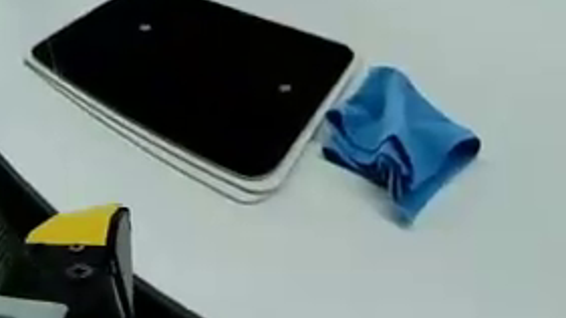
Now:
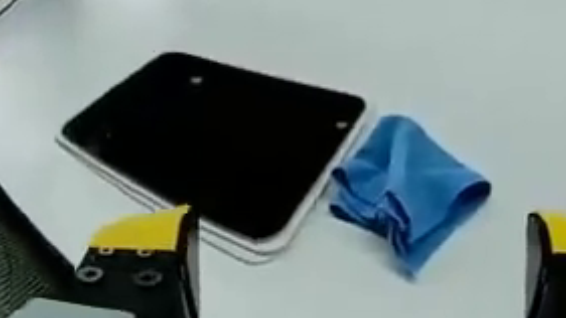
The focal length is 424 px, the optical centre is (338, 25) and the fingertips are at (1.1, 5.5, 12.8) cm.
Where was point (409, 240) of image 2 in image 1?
[410, 186]
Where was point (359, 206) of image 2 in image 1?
[353, 151]
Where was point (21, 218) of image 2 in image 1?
out of view
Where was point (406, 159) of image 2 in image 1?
[403, 108]
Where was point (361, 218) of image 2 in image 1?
[355, 163]
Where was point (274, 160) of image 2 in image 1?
[263, 98]
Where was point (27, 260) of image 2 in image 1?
out of view
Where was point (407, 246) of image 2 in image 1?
[407, 192]
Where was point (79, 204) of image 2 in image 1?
[48, 130]
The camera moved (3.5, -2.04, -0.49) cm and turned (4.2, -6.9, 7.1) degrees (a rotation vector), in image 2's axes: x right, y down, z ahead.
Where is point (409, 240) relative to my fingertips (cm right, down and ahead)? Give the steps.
In image 1: (410, 186)
Lens distortion: large, but it has little effect on this depth
Corrected for the turn = (410, 186) rotated by (-4.2, 6.9, -7.1) degrees = (490, 214)
Parallax in x = 490 - 409 = 81 px
Pixels from centre = 490 - 338 = 152 px
Depth = (focal length · move right - pixels from centre · move ahead) / parallax = (424 · 3.5 - 152 · (-0.49)) / 81 = (1484 - (-74.48)) / 81 = 1558.48 / 81 = 19.2 cm
Right of the camera ≈ 3.6 cm
Down from the camera ≈ 10.9 cm
From the fingertips = (right, down, depth) - fingertips = (3.6, 10.9, 19.2) - (1.1, 5.5, 12.8) = (2.5, 5.4, 6.4) cm
Between the fingers? no
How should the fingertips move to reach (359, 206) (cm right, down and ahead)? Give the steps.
In image 1: (353, 151)
Lens distortion: large, but it has little effect on this depth
Corrected for the turn = (353, 151) rotated by (-4.2, 6.9, -7.1) degrees = (424, 181)
Parallax in x = 424 - 359 = 65 px
Pixels from centre = 424 - 338 = 86 px
Depth = (focal length · move right - pixels from centre · move ahead) / parallax = (424 · 3.5 - 86 · (-0.49)) / 65 = (1484 - (-42.14)) / 65 = 1526.14 / 65 = 23.5 cm
Right of the camera ≈ 1.2 cm
Down from the camera ≈ 10.7 cm
From the fingertips = (right, down, depth) - fingertips = (1.2, 10.7, 23.5) - (1.1, 5.5, 12.8) = (0.1, 5.2, 10.7) cm
Between the fingers? no
